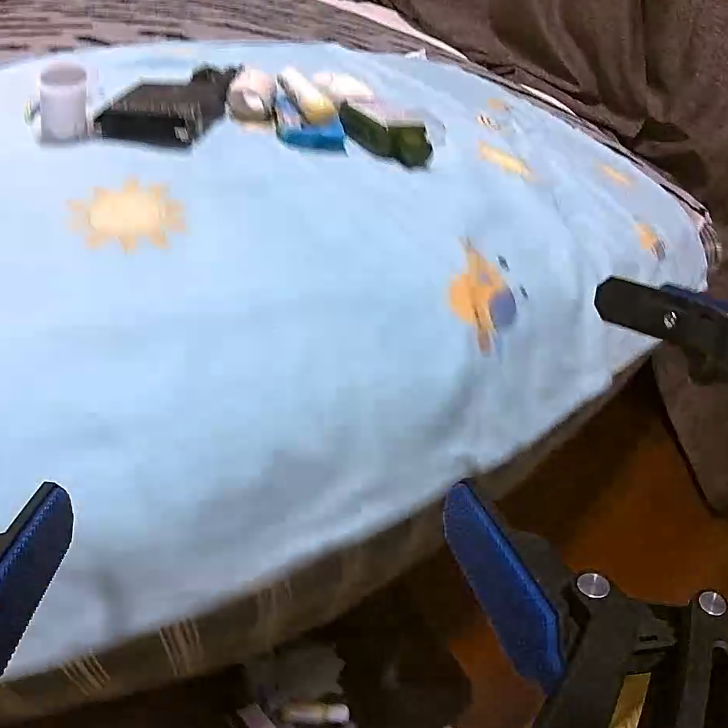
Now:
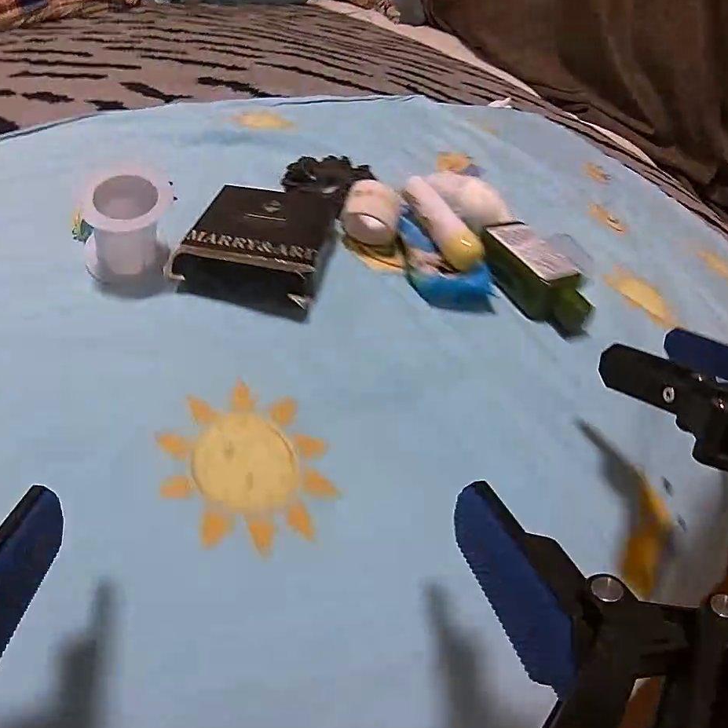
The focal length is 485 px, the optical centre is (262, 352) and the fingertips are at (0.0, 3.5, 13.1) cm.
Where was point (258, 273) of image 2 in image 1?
[154, 123]
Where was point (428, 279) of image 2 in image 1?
[291, 131]
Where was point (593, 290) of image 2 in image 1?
[445, 147]
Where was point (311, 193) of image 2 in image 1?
[209, 87]
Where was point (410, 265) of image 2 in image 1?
[279, 125]
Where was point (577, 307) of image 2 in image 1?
[419, 148]
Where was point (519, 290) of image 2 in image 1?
[367, 137]
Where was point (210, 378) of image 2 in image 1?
[110, 176]
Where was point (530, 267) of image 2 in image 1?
[374, 119]
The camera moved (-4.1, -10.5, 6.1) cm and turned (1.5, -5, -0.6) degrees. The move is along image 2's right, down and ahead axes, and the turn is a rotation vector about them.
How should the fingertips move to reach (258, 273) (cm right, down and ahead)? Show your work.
Match in image 1: (154, 123)
Lens distortion: too large to triangulate
Estimated depth ≈ 22.7 cm
Right of the camera = (x - centre x) * depth / focal length = (258 - 262) * 22.7 / 485 = -0.2 cm
Down from the camera = (y - centre y) * depth / focal length = (273 - 352) * 22.7 / 485 = -3.7 cm
From the fingertips = (right, down, depth) - fingertips = (-0.2, -3.7, 22.7) - (0.0, 3.5, 13.1) = (-0.2, -7.2, 9.6) cm
Would closing now pinch that exact spot? no
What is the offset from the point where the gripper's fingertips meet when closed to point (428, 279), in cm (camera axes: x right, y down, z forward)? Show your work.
Match in image 1: (291, 131)
Lens distortion: too large to triangulate
Estimated depth ≈ 24.6 cm
Right of the camera ≈ 8.8 cm
Down from the camera ≈ -3.9 cm
From the fingertips = (right, down, depth) - fingertips = (8.8, -3.9, 24.6) - (0.0, 3.5, 13.1) = (8.8, -7.4, 11.5) cm
Would closing now pinch that exact spot? no
